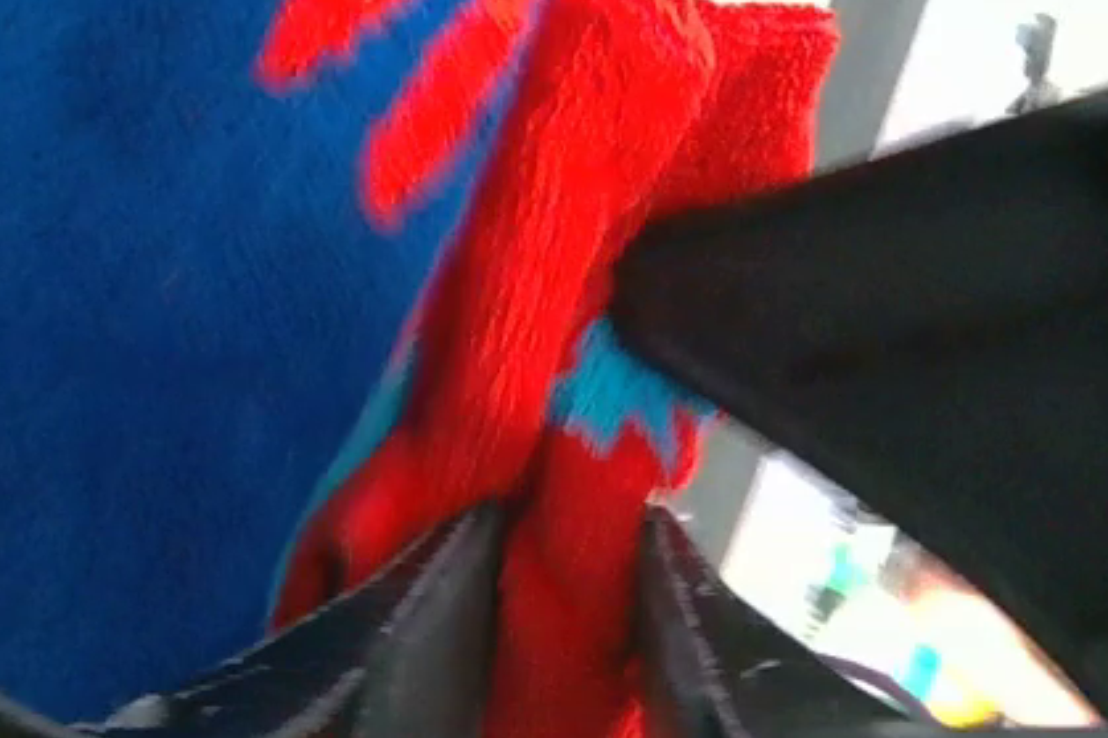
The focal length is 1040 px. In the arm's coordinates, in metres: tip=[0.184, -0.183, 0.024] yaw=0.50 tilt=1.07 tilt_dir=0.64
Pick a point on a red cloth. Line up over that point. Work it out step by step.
Red cloth: at (665, 101)
Spot straight below the gripper: (434, 468)
Error right in the picture ~ 0.022 m
Error up in the picture ~ 0.057 m
Picture right, in the arm's axes = (cos(yaw), sin(yaw)) = (cos(0.50), sin(0.50)) = (0.878, 0.479)
Picture up, in the arm's axes = (-sin(yaw), cos(yaw)) = (-0.479, 0.878)
Move = error right * picture right + error up * picture up = 0.022 * (0.878, 0.479) + 0.057 * (-0.479, 0.878) = (-0.008, 0.061) m
Goal = tip + move = (0.184, -0.183) + (-0.008, 0.061) = (0.176, -0.122) m
Length of the move = sqrt((-0.008)**2 + 0.061**2) = 0.062 m
Lined up before the move (within 0.02 m)? 0.062 >= 0.02, so no
